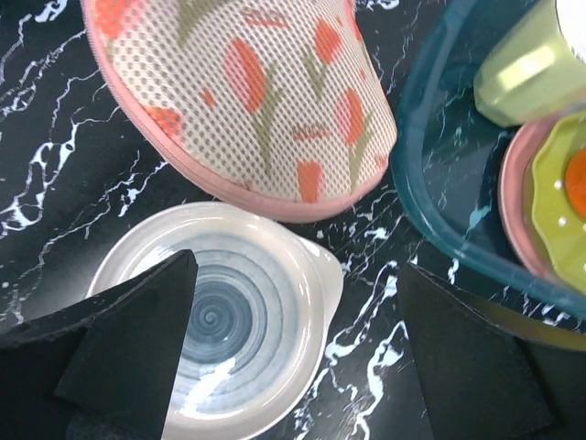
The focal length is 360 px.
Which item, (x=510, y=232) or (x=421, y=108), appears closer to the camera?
(x=421, y=108)

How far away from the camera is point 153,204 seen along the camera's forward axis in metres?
0.30

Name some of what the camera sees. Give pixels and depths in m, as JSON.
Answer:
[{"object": "ringed dish", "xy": [220, 321], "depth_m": 0.290}]

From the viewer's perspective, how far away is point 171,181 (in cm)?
30.9

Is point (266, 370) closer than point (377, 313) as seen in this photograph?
Yes

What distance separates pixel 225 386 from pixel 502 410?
0.810 feet

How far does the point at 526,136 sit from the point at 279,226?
0.25m

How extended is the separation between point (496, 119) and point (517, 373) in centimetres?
33.2

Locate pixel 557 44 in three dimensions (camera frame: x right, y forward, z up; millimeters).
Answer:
(181, 247, 125)

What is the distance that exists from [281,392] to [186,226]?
154mm

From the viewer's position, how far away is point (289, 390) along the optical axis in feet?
0.94

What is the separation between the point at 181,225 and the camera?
0.955 feet

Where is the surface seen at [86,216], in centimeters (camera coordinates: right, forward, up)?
(-17.5, 29.6, 0.6)

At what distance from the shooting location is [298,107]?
0.17 meters

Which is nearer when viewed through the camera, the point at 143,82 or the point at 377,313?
the point at 143,82

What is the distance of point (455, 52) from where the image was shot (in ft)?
1.13

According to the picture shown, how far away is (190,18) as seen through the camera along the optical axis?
0.438 ft

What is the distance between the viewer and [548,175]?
33.2cm
